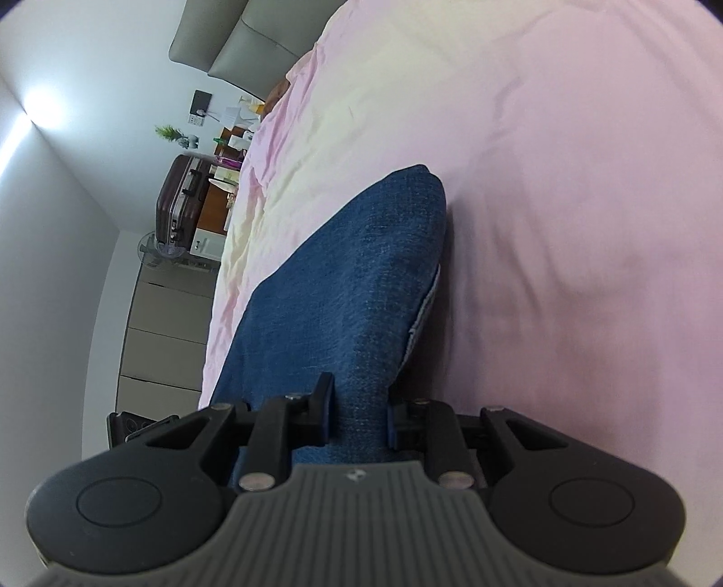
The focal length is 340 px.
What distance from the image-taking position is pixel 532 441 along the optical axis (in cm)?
7.4

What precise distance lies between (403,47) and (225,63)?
0.989m

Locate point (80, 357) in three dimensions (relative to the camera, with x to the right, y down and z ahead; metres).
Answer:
(-2.307, 0.442, 2.075)

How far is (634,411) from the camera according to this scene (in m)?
0.079

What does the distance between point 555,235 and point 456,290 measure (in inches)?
2.30

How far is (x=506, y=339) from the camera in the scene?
0.134 meters

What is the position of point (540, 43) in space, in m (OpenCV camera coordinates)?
(0.102, -0.146, 0.125)

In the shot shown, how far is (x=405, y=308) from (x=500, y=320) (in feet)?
0.151

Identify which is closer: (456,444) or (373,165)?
(456,444)

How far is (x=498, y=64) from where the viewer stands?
154mm

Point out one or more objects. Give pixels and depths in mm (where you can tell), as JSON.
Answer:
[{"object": "jeans", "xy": [362, 280]}, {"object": "bedspread", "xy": [565, 181], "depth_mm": 117}, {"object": "maroon suitcase", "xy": [181, 199], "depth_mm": 1496}, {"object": "cluttered desk", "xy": [226, 149], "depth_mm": 1443}]

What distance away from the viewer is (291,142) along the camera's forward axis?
47.6 centimetres

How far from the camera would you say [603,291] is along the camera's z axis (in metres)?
0.099

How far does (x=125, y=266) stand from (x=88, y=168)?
1044 mm

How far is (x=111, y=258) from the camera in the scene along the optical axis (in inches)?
93.32

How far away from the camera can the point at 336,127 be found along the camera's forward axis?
333 millimetres

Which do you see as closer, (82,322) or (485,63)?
(485,63)

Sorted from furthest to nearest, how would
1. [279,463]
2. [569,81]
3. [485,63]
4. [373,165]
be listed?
1. [373,165]
2. [485,63]
3. [569,81]
4. [279,463]
